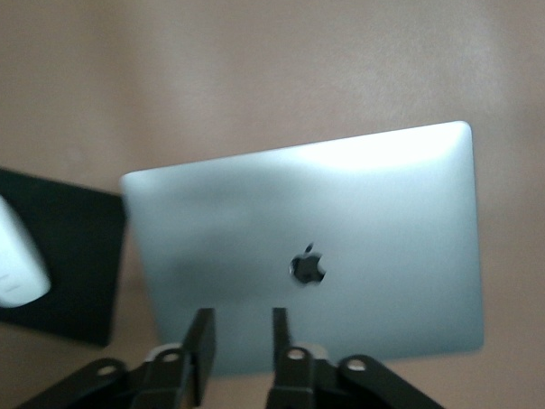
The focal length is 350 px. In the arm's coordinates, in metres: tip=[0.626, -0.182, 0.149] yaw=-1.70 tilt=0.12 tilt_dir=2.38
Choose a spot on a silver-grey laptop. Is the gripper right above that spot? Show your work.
Silver-grey laptop: at (235, 230)
Spot straight below the gripper: (265, 235)
Error right in the image ≈ -0.027 m
Error up in the image ≈ 0.005 m
Image right, in the arm's axes = (cos(yaw), sin(yaw)) = (cos(-1.70), sin(-1.70)) = (-0.129, -0.992)
Image up, in the arm's axes = (-sin(yaw), cos(yaw)) = (0.992, -0.129)
Move = error right × image right + error up × image up = -0.027 × (-0.129, -0.992) + 0.005 × (0.992, -0.129) = (0.008, 0.026) m
Goal = tip + move = (0.626, -0.182) + (0.008, 0.026) = (0.634, -0.156) m
Length of the move = √(0.008² + 0.026²) = 0.027 m
Lined up (within 0.02 m)? 0.027 ≥ 0.02, so no
